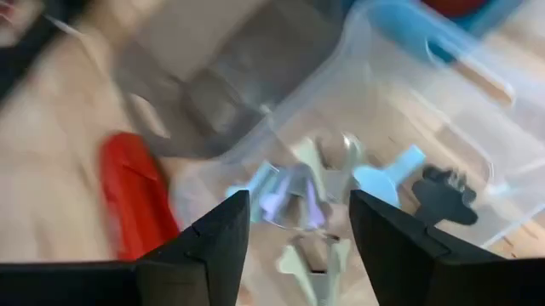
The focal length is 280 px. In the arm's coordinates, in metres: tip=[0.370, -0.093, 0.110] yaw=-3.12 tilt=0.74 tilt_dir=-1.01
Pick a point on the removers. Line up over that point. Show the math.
Removers: at (315, 200)
Where the gripper would land: (357, 212)
Offset right in the image ≈ -0.028 m
Offset up in the image ≈ 0.009 m
Image right, in the arm's axes = (cos(yaw), sin(yaw)) = (cos(-3.12), sin(-3.12)) = (-1.000, -0.022)
Image up, in the arm's axes = (-sin(yaw), cos(yaw)) = (0.022, -1.000)
Move = offset right × image right + offset up × image up = -0.028 × (-1.000, -0.022) + 0.009 × (0.022, -1.000) = (0.028, -0.008) m
Goal = tip + move = (0.370, -0.093) + (0.028, -0.008) = (0.398, -0.101) m
Length of the move = √(0.028² + (-0.008)²) = 0.029 m
Lined up before the move (within 0.02 m)? 0.029 ≥ 0.02, so no
